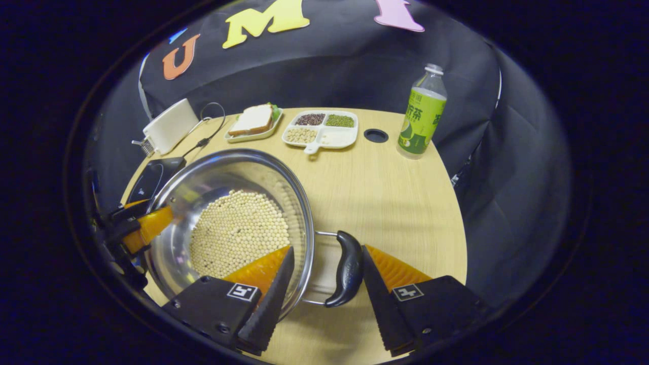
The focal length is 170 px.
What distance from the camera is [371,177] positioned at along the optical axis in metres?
0.262

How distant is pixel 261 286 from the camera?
7.5 centimetres

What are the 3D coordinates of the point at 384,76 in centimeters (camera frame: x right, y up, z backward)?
(20.2, 42.8, -40.8)

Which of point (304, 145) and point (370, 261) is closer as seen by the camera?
point (370, 261)

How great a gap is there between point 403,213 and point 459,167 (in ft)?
2.363

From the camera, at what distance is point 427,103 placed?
181 millimetres

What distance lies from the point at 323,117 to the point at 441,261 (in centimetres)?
41.2

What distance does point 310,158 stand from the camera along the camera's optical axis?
11.92 inches

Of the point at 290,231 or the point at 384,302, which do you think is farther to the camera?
the point at 290,231

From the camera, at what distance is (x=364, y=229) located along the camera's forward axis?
0.205 m

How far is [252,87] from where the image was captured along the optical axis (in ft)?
1.591

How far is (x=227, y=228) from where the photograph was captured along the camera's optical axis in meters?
0.213

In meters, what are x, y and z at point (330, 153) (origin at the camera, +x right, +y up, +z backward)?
(0.010, 0.071, -0.306)

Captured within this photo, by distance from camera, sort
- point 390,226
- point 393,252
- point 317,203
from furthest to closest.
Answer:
point 317,203 → point 390,226 → point 393,252

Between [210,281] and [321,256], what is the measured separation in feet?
0.479

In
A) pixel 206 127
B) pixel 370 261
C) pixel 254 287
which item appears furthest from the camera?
pixel 206 127

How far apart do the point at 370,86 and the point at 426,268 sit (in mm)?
599

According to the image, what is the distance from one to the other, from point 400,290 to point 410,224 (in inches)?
6.22

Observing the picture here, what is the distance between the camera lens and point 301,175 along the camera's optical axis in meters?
0.280

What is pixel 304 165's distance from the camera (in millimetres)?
294

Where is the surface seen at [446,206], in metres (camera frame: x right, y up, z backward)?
(0.196, -0.036, -0.209)

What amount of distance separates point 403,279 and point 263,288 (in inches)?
3.44

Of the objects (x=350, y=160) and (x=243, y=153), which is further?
(x=350, y=160)
